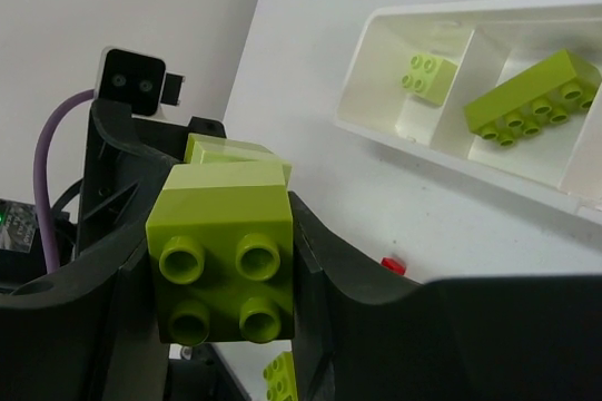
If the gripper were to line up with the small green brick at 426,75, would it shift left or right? Right, that's it.
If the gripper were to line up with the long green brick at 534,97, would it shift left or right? Right, that's it.
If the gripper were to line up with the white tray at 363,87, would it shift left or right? Right, that's it.
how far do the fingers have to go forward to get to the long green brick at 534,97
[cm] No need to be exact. About 9 centimetres, forward only.
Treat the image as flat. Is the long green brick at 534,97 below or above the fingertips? The long green brick at 534,97 appears above the fingertips in the image.
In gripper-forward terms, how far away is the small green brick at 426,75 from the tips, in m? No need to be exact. About 0.17 metres, forward only.
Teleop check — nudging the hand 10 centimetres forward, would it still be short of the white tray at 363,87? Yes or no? Yes.
